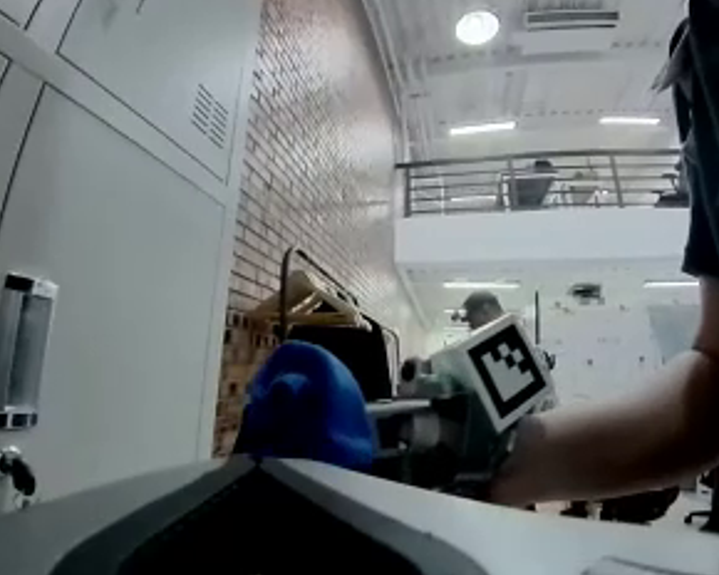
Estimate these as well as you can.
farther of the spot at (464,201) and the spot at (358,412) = the spot at (464,201)
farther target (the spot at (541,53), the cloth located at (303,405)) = the spot at (541,53)
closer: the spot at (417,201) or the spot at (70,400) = the spot at (70,400)
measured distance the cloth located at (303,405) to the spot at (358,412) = 4 cm
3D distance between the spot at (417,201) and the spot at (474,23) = 235 cm
